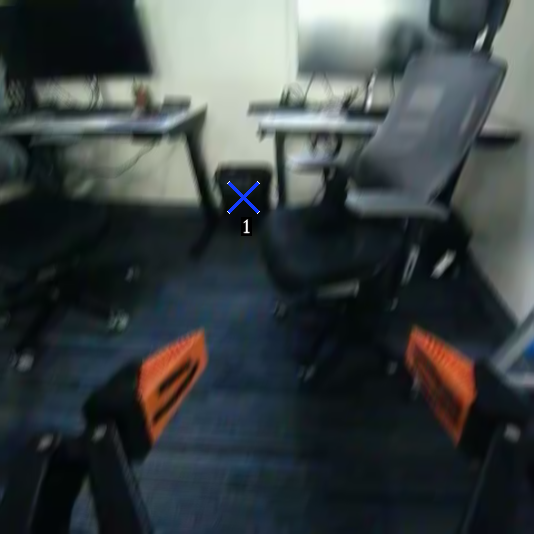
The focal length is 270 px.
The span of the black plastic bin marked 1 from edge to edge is 0.3 m.
